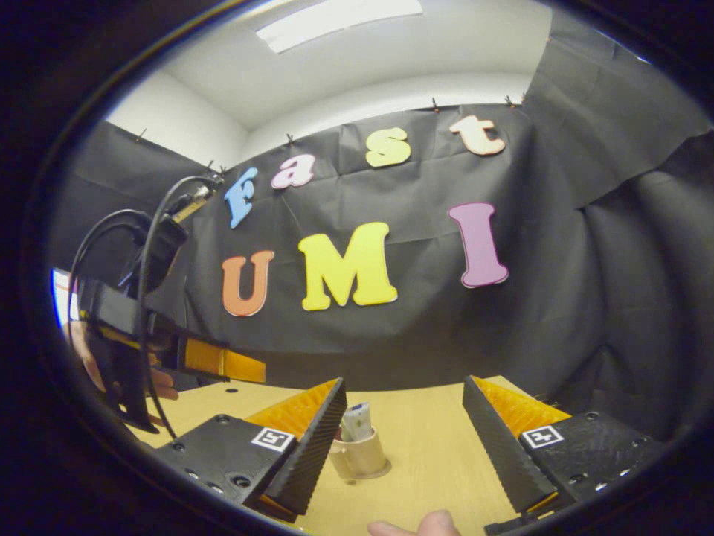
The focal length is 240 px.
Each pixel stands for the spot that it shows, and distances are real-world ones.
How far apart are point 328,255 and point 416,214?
1.224 feet

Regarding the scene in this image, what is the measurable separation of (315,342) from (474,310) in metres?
0.555

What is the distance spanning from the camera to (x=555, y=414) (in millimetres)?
61

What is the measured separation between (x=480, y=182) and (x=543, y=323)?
628 mm

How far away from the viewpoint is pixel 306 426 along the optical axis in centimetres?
8.7

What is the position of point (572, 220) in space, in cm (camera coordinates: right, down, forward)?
(74.3, -20.5, 56.6)

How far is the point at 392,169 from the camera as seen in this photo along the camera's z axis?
95.9cm

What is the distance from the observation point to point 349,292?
823 millimetres

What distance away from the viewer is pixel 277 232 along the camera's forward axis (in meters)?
1.044

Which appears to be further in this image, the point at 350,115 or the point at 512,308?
the point at 350,115

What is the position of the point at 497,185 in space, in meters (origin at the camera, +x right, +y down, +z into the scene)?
(0.501, -0.357, 0.721)

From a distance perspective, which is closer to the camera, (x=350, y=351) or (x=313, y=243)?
(x=350, y=351)

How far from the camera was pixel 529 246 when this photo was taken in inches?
25.23

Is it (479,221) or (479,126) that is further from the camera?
(479,126)

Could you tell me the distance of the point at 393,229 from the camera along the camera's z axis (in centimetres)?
84.3

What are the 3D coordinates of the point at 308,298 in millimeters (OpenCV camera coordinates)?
(-185, 128, 870)

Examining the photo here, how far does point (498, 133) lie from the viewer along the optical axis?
0.797 m

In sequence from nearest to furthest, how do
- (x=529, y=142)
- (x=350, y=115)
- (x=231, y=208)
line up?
(x=529, y=142) < (x=231, y=208) < (x=350, y=115)

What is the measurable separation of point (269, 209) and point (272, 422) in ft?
3.876

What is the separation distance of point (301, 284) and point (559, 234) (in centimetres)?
97.8

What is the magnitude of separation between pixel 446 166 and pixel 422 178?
4.90 inches

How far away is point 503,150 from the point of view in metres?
0.760

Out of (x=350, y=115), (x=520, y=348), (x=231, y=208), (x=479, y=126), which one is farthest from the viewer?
(x=350, y=115)
